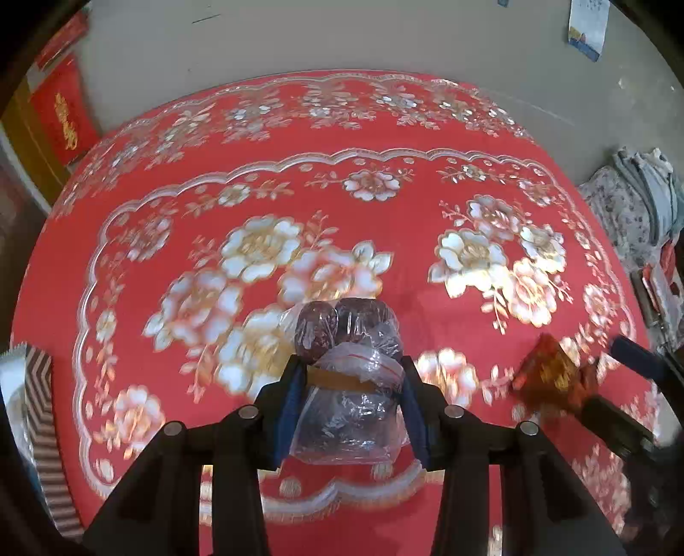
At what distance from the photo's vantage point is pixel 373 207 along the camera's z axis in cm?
19.8

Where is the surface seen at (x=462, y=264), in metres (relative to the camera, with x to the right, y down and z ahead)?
(0.084, -0.022, 0.180)

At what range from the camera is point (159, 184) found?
0.203 meters

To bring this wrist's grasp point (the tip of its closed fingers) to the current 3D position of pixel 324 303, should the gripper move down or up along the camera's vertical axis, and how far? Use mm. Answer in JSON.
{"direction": "up", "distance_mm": 31}

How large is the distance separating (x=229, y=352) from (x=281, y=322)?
37mm

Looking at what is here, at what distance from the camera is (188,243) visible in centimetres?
17.4

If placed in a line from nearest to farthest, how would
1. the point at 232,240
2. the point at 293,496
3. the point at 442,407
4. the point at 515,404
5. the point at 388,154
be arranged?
the point at 442,407
the point at 293,496
the point at 515,404
the point at 232,240
the point at 388,154

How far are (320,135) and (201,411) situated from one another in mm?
270

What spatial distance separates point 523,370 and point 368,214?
0.161 meters

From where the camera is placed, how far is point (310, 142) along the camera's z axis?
0.234m

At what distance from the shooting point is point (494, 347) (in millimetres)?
154

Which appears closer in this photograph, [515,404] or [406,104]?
[515,404]

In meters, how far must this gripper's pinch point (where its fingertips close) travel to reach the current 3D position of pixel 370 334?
0.035

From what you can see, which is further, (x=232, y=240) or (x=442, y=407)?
(x=232, y=240)

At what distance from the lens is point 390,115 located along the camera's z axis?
0.273 metres

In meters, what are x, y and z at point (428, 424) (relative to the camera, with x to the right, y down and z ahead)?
(0.025, 0.041, 0.072)

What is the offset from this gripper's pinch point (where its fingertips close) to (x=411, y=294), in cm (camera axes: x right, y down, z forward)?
(4.1, -3.5, 3.7)

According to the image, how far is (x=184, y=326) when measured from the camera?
5.78 inches

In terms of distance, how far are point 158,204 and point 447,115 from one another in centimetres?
38.0

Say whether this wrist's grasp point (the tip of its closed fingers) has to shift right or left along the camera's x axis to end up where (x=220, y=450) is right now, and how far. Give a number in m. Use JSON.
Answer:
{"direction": "left", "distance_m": 0.034}

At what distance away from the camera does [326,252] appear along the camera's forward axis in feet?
0.581

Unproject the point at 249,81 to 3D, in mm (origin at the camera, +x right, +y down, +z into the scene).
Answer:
(-178, -381, 329)

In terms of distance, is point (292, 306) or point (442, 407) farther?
point (292, 306)

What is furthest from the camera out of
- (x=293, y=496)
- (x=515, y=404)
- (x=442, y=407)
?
(x=515, y=404)

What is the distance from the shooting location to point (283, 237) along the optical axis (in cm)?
18.0

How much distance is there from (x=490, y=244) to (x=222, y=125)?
0.328 metres
